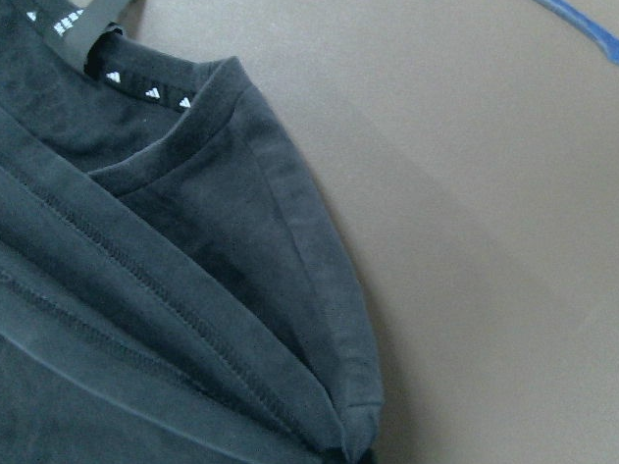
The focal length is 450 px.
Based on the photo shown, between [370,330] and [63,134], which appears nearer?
[370,330]

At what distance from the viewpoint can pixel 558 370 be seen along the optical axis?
0.19 m

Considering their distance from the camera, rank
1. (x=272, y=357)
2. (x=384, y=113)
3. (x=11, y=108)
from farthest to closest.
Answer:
1. (x=11, y=108)
2. (x=384, y=113)
3. (x=272, y=357)

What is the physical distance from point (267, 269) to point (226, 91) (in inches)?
3.28

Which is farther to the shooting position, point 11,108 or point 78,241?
point 11,108

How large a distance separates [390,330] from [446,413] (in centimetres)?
4.2

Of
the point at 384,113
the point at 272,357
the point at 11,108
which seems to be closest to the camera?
the point at 272,357

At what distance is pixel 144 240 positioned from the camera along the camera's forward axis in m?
0.20

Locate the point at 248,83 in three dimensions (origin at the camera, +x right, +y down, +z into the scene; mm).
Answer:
(-28, -68, 209)

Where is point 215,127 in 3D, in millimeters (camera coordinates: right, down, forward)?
(-44, -49, 210)

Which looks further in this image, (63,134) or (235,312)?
(63,134)

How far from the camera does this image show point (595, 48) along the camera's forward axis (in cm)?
19.3

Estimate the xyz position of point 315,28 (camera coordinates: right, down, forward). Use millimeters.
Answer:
(3, -94, 210)

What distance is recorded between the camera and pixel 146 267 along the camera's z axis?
19.5 centimetres

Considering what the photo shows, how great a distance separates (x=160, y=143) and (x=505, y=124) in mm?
155

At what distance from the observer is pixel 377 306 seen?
0.659ft

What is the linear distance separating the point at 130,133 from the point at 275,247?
0.09 metres

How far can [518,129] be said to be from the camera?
196mm

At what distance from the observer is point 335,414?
174 mm

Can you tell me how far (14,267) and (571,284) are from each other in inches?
9.46

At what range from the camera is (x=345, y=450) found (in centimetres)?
16.5

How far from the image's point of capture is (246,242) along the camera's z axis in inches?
8.04

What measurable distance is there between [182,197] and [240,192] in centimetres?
2.8
